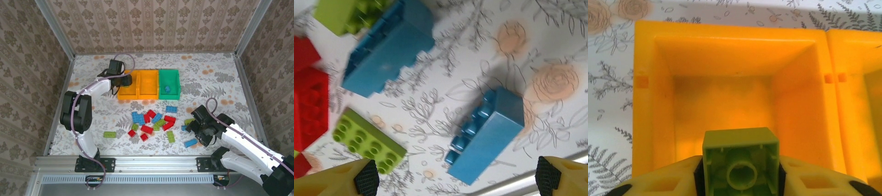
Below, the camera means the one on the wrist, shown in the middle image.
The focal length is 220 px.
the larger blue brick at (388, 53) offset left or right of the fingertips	36 millimeters left.
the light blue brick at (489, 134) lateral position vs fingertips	19 millimeters right.
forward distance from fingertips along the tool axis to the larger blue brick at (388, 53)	45 millimeters.
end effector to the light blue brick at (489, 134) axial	33 millimeters.
